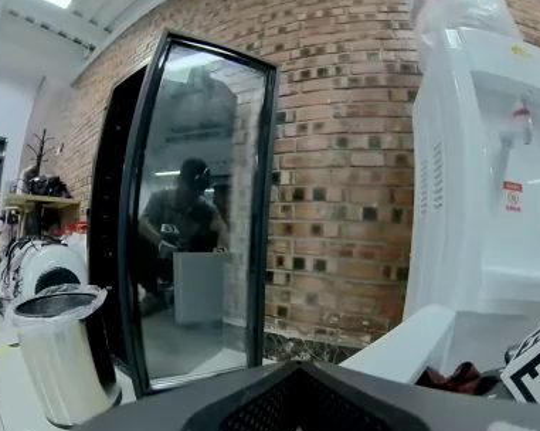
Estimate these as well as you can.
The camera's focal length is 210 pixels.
I want to know how far point (201, 359) is from the camera. (in millimetres) Return JSON.
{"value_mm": 523}
How far does the camera sit from point (235, 119) (millimetres)? Return JSON.
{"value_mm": 620}
Find the depth of point (373, 135). (in millimetres) Return JSON.
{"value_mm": 654}
Estimate the camera's range to point (414, 112). (in millimetres) Return JSON.
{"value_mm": 464}
Which is closer: point (415, 169), point (359, 274)? Return JSON.
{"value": "point (415, 169)"}
distance from point (359, 274) to point (414, 112) (millimetres)? Return JSON.
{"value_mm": 494}
